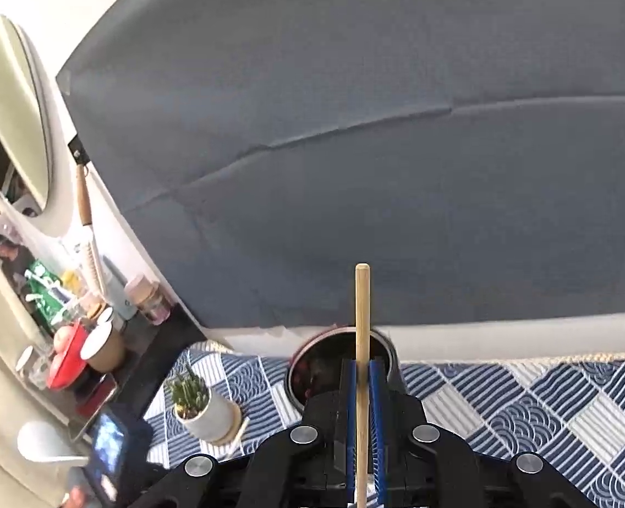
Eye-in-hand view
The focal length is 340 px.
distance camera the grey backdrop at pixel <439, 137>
30.7 centimetres

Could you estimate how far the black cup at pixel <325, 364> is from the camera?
33.8 centimetres

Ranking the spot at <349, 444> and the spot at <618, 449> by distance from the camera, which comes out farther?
the spot at <618, 449>

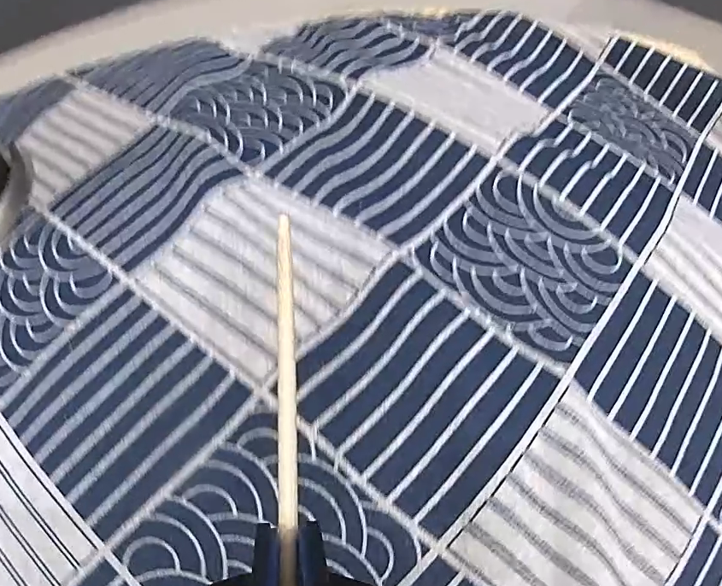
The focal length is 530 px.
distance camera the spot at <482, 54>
28.0 centimetres

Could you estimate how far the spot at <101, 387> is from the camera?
16.8 centimetres

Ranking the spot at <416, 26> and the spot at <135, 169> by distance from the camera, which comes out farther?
the spot at <416, 26>

